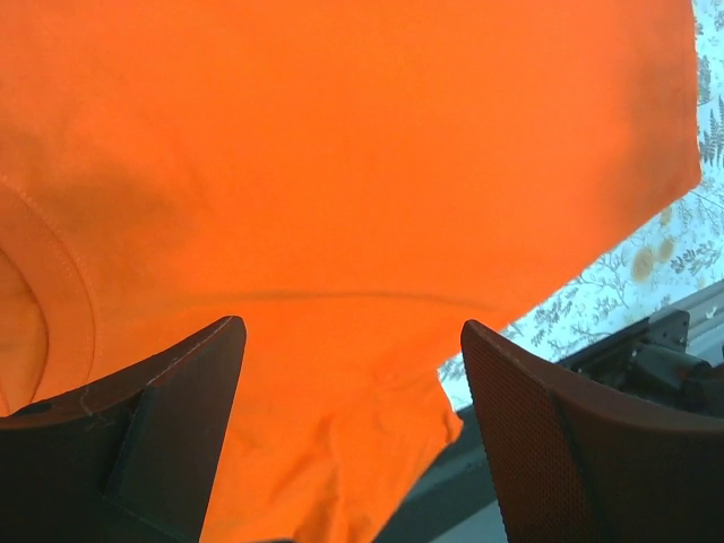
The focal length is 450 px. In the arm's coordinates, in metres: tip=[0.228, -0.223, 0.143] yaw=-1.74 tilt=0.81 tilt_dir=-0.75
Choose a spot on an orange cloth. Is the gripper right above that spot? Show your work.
Orange cloth: pixel (360, 175)
Spot straight below the gripper: (243, 264)
Error right in the picture ≈ 0.076 m
Error up in the picture ≈ 0.050 m
Picture right, in the arm's axes = (cos(yaw), sin(yaw)) = (cos(-1.74), sin(-1.74)) = (-0.168, -0.986)
Picture up, in the arm's axes = (-sin(yaw), cos(yaw)) = (0.986, -0.168)
Move = error right × picture right + error up × picture up = 0.076 × (-0.168, -0.986) + 0.050 × (0.986, -0.168) = (0.037, -0.083) m
Target = tip + move = (0.228, -0.223) + (0.037, -0.083) = (0.265, -0.306) m
Length of the move = √(0.037² + (-0.083)²) = 0.091 m
Lined up (within 0.02 m)? 0.091 ≥ 0.02, so no
